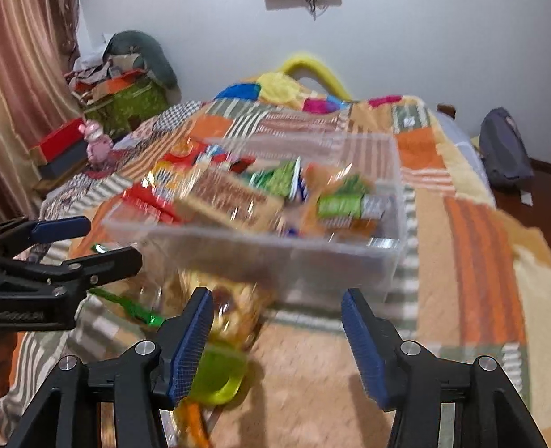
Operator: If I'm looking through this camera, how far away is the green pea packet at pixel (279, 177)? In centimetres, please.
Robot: approximately 26.4 cm
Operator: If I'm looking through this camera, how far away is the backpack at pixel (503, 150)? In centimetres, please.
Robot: approximately 102.1 cm
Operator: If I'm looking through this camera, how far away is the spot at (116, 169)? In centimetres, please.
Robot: approximately 90.8 cm
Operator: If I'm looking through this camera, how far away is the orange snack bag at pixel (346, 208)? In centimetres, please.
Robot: approximately 15.7 cm
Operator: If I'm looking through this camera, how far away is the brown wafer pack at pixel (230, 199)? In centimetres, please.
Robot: approximately 18.8 cm
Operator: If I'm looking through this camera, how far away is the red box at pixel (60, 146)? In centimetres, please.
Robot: approximately 89.0 cm
